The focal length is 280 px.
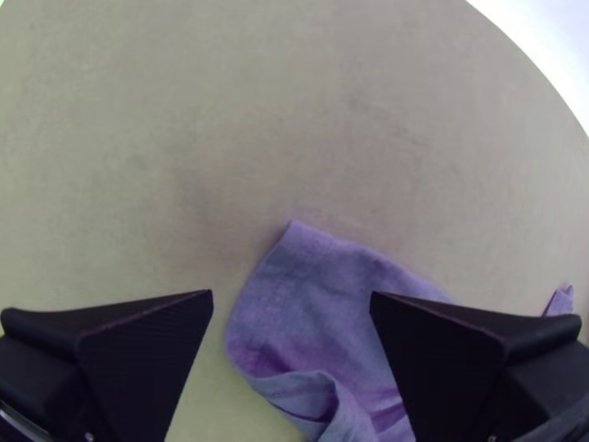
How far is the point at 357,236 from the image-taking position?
14.5cm

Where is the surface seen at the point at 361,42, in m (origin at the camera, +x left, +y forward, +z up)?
(-0.038, 0.132, 0.100)

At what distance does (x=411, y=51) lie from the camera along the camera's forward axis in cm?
13.8

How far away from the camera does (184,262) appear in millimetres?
128

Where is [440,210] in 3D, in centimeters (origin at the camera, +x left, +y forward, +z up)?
(-8.8, 15.5, 0.6)

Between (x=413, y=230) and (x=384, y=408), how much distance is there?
0.394 ft

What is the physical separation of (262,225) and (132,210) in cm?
6.4

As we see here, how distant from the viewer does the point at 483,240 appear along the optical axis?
167 millimetres

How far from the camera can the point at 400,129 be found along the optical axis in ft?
0.468

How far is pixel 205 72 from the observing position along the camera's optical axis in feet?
0.387

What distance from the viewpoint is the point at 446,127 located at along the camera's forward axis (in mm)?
149

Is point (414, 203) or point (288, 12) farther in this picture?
point (414, 203)

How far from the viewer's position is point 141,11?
0.104 meters

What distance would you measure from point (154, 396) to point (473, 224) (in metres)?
0.195

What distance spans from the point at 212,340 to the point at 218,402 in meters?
0.048

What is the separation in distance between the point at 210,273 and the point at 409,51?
6.66 inches

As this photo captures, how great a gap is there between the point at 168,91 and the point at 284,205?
0.263ft

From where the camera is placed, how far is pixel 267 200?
0.436 feet

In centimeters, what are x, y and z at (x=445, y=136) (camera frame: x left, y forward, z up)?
(-9.2, 15.0, 5.2)

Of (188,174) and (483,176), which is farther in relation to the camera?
(483,176)

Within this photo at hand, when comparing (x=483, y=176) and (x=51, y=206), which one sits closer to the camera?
(x=51, y=206)
